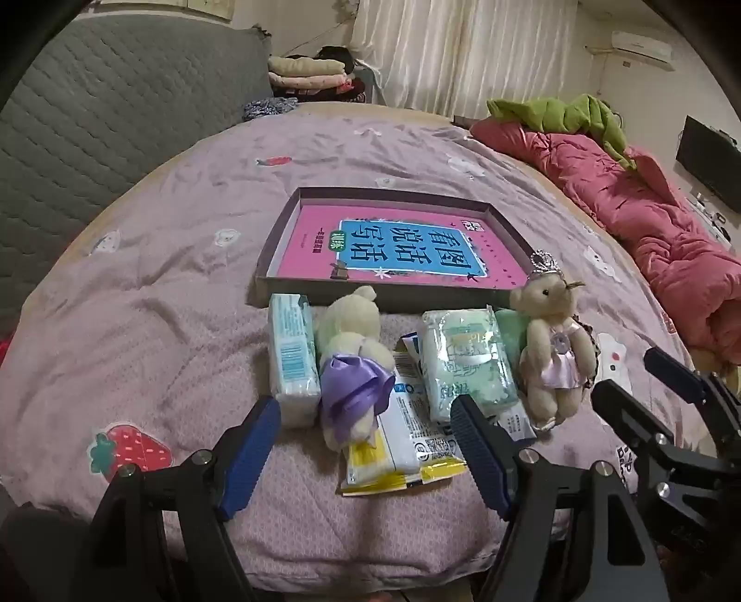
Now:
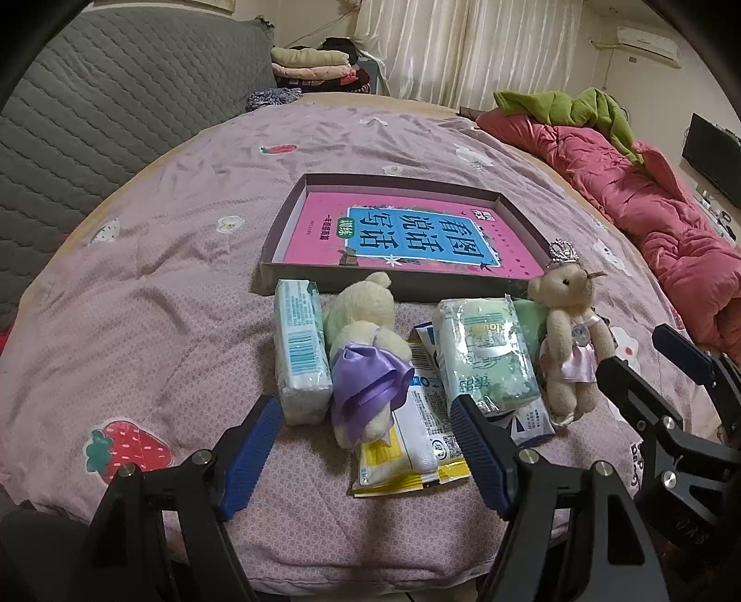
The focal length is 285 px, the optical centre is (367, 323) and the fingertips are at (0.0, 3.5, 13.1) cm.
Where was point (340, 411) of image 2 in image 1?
[328, 415]
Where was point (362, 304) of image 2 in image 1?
[349, 316]
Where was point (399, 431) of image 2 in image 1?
[384, 434]
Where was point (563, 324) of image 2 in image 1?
[542, 333]
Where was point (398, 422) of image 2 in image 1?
[383, 426]
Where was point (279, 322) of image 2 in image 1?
[272, 333]
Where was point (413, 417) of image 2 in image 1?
[397, 422]
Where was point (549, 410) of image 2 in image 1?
[530, 415]
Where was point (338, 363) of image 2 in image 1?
[326, 371]
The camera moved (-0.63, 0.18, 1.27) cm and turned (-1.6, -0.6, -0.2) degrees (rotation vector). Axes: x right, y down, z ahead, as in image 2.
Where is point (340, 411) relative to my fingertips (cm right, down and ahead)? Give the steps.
In image 1: (328, 415)
Lens distortion: small
Corrected for the turn = (328, 415) rotated by (1.6, 0.6, 0.2) degrees = (331, 406)
Parallax in x = 331 − 340 = -9 px, too small to triangulate
Estimated depth ≈ 13.4 cm
Right of the camera ≈ -1.3 cm
Down from the camera ≈ 4.3 cm
From the fingertips = (right, down, depth) − fingertips = (-1.3, 4.3, 13.4) − (0.0, 3.5, 13.1) = (-1.3, 0.8, 0.3) cm
Between the fingers? yes
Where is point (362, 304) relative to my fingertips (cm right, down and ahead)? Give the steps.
In image 1: (349, 316)
Lens distortion: small
Corrected for the turn = (349, 316) rotated by (1.6, 0.6, 0.2) degrees = (352, 308)
Parallax in x = 352 − 362 = -10 px
Pixels from centre = 352 − 367 = -15 px
Depth = (focal length × move right − pixels from centre × move ahead) ÷ parallax = (285 × (-0.63) − (-15) × 1.27) ÷ (-10) = (-179.55 − (-19.05)) ÷ (-10) = -160.5 ÷ (-10) = 16.1 cm
Right of the camera = (x − centre x) × depth ÷ focal length = (362 − 367) × 16.1 ÷ 285 = -0.3 cm
Down from the camera = (y − centre y) × depth ÷ focal length = (304 − 323) × 16.1 ÷ 285 = -1.1 cm
From the fingertips = (right, down, depth) − fingertips = (-0.3, -1.1, 16.1) − (0.0, 3.5, 13.1) = (-0.3, -4.6, 3.0) cm
Between the fingers? no
